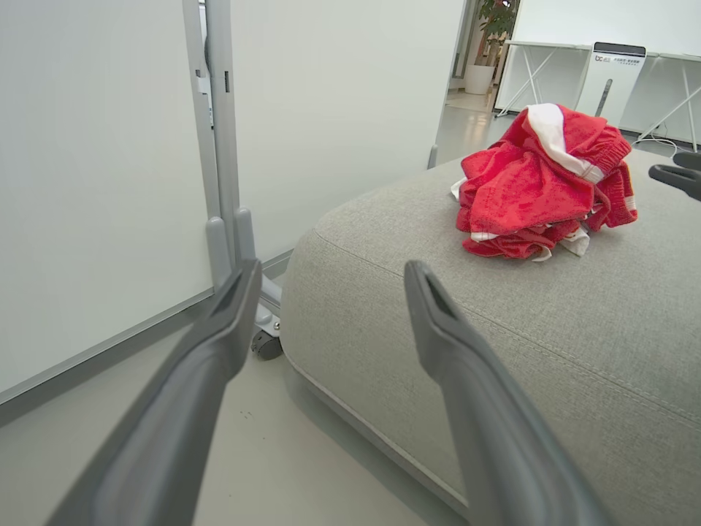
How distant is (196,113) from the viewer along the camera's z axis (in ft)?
1.90

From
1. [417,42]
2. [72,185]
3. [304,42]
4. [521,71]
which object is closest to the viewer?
[72,185]

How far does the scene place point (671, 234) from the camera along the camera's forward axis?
0.48m

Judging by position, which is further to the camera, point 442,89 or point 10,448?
point 442,89

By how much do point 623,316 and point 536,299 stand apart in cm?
7.5

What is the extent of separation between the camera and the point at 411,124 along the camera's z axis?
46.64 inches

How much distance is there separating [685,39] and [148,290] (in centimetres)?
387.1

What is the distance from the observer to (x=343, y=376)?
0.47 meters

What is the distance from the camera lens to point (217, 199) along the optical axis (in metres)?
0.68

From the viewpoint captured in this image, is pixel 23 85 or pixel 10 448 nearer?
pixel 23 85

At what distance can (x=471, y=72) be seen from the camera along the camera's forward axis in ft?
14.75

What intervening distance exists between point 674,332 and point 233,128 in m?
0.68

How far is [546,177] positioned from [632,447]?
0.25 meters

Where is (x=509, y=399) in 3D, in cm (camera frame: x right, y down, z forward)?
(2.8, 2.5, 6.6)

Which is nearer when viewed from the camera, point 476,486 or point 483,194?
point 476,486

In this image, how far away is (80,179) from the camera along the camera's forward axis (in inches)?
18.49

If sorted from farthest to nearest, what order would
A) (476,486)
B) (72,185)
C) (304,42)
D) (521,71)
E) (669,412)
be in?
(521,71)
(304,42)
(72,185)
(669,412)
(476,486)

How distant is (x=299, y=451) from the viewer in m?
0.55

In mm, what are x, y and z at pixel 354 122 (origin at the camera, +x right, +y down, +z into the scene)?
(11, -371, 936)

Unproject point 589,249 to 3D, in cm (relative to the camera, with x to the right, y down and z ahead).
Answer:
(27.3, -1.6, 42.4)

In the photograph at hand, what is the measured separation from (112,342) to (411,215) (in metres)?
0.56

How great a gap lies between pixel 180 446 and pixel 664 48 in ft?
12.98

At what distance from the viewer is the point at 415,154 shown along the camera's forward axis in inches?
50.99
